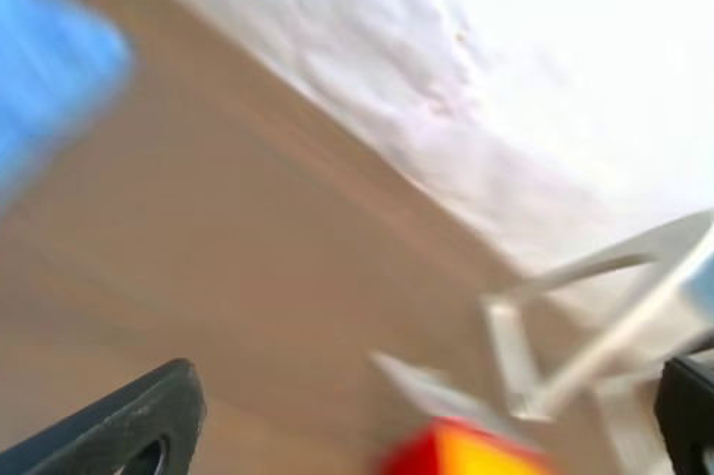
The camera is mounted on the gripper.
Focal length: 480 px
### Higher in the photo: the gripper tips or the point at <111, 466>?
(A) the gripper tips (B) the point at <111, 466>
A

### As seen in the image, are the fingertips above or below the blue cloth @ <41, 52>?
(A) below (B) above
A

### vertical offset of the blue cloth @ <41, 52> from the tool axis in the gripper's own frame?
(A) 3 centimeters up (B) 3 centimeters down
A

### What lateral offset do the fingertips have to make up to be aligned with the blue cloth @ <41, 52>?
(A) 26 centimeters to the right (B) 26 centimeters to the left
B

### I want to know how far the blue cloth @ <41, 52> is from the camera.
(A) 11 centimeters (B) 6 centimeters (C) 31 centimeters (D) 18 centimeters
C

